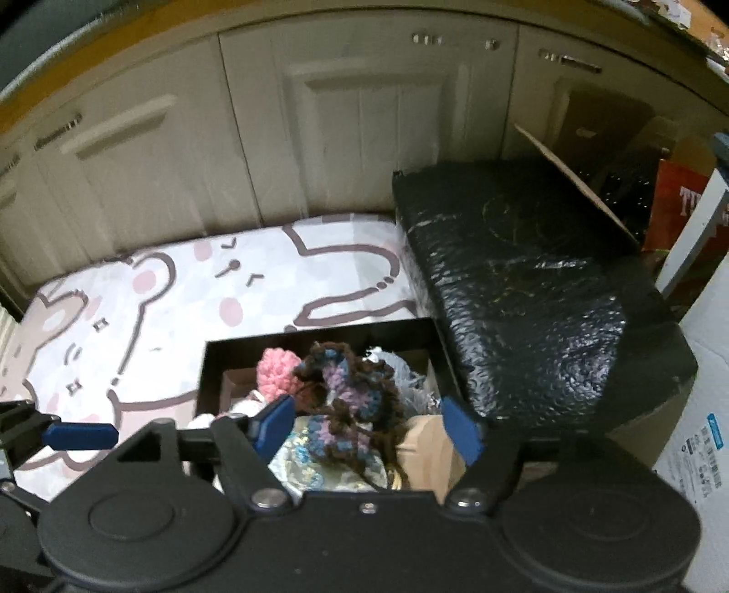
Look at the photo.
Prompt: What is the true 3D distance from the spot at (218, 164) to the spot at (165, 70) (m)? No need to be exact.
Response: ~0.15 m

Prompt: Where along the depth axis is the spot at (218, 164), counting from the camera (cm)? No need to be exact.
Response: ~39 cm

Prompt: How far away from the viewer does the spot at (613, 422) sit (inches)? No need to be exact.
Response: ~8 in

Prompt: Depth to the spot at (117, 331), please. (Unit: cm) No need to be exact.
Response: ~36 cm

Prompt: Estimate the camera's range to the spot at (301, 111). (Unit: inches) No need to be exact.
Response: ~14 in

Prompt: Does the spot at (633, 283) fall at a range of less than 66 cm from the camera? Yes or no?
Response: yes

